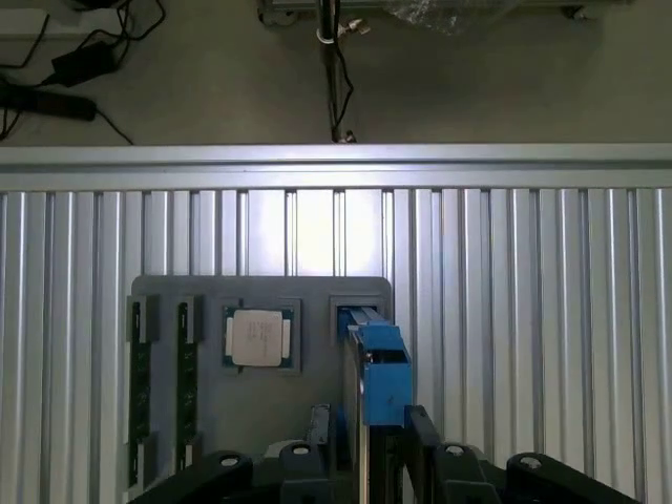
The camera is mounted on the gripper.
The ribbed table @ (525, 294) appears at a camera distance of 332 mm.
The segment joining the ribbed table @ (525, 294) and the small square silver chip @ (258, 339) has a length of 215 mm.
Looking through the camera, the spot at pixel (98, 371) is about 332 mm away.
The camera sees the small square silver chip @ (258, 339) at a depth of 314 mm.
The spot at pixel (44, 324) sits 334 mm from the camera.
